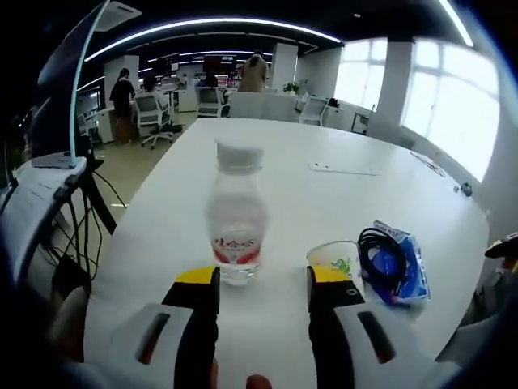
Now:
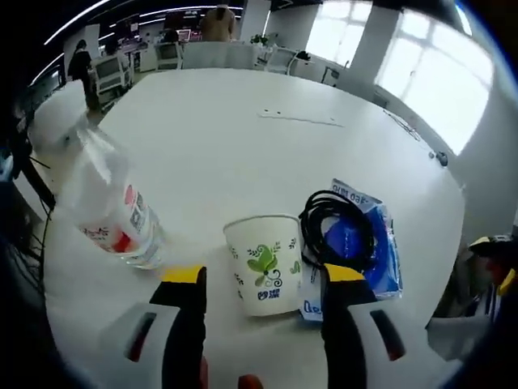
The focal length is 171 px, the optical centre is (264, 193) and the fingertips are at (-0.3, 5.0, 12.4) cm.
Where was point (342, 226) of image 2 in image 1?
[383, 253]
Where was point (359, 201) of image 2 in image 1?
[394, 235]
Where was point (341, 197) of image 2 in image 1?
[382, 233]
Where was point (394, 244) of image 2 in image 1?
[422, 266]
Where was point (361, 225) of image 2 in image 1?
[396, 252]
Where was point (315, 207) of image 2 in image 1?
[363, 241]
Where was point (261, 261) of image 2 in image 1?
[340, 269]
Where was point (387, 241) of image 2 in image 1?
[416, 263]
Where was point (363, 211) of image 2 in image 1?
[398, 242]
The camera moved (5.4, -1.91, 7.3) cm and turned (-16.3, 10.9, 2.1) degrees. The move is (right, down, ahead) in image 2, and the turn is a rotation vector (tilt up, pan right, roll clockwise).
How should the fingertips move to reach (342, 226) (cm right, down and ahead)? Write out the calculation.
Same point in image 1: (383, 253)
Lens distortion: too large to triangulate
Estimated depth ~ 20.9 cm
Right of the camera ~ 10.5 cm
Down from the camera ~ 4.5 cm
From the fingertips = (right, down, depth) - fingertips = (10.5, 4.5, 20.9) - (-0.3, 5.0, 12.4) = (10.8, -0.5, 8.5) cm
If I closed now, would that point be between the fingertips? no
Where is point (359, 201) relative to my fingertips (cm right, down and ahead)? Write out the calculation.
Same point in image 1: (394, 235)
Lens distortion: too large to triangulate
Estimated depth ~ 23.7 cm
Right of the camera ~ 14.9 cm
Down from the camera ~ 1.3 cm
From the fingertips = (right, down, depth) - fingertips = (14.9, 1.3, 23.7) - (-0.3, 5.0, 12.4) = (15.2, -3.7, 11.3) cm
If I closed now, would that point be between the fingertips? no
